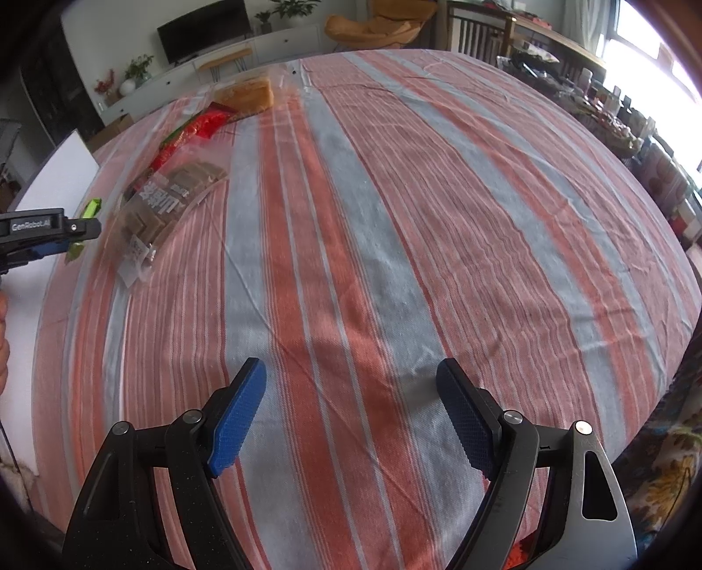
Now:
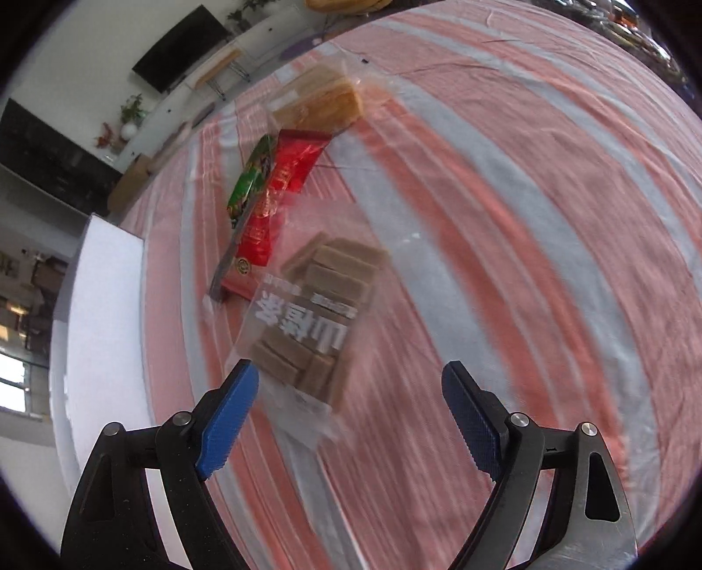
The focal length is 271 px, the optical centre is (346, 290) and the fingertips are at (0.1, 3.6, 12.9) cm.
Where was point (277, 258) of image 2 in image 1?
[167, 166]
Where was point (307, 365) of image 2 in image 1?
[149, 221]
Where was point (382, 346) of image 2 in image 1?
[197, 221]
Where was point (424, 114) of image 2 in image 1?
[309, 110]
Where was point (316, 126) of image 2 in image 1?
[236, 106]
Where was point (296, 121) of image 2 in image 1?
[223, 99]
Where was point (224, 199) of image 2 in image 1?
[162, 141]
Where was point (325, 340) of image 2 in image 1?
[164, 207]
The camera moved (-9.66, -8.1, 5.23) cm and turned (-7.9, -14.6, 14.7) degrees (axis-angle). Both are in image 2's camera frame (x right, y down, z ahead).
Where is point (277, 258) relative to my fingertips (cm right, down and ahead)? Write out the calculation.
Match in image 1: (167, 166)
Lens distortion: too large to triangulate
Depth by eye ≈ 15.8 cm
Right of the camera ≈ -4.2 cm
Down from the camera ≈ -1.9 cm
Offset = (right, down, depth) - fingertips = (-4.2, -1.9, 15.8) - (0.1, 3.6, 12.9) = (-4.3, -5.5, 2.9) cm
Between the fingers? no
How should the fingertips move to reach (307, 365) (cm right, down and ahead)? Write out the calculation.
Match in image 1: (149, 221)
Lens distortion: significant, but it mostly cancels in the depth
Corrected for the turn = (149, 221) rotated by (7.9, 14.6, -14.7) degrees = (222, 232)
Parallax in y = 232 - 365 = -133 px
Pixels from centre = 232 - 290 = -58 px
Depth = (focal length · move down - pixels from centre · move ahead) / parallax = (271 · (-8.1) - (-58) · 5.23) / (-133) = (-2195.1 - (-303.34)) / (-133) = -1891.76 / (-133) = 14.2 cm
Right of the camera = (x - centre x) · depth / focal length = (307 - 346) · 14.2 / 271 = -2.0 cm
Down from the camera = (y - centre y) · depth / focal length = (365 - 290) · 14.2 / 271 = 3.9 cm
Offset = (right, down, depth) - fingertips = (-2.0, 3.9, 14.2) - (0.1, 3.6, 12.9) = (-2.1, 0.3, 1.3) cm
Between the fingers? maybe
